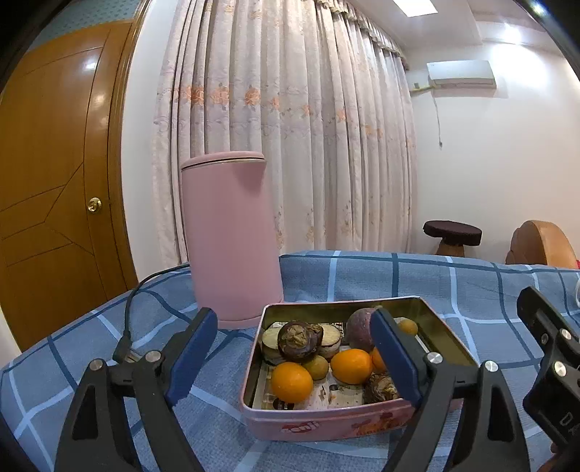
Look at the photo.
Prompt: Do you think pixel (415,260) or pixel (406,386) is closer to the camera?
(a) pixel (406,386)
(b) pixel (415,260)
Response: a

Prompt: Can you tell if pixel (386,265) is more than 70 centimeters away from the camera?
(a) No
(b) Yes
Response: a

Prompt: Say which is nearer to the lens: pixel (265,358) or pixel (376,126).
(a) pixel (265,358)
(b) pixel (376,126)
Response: a

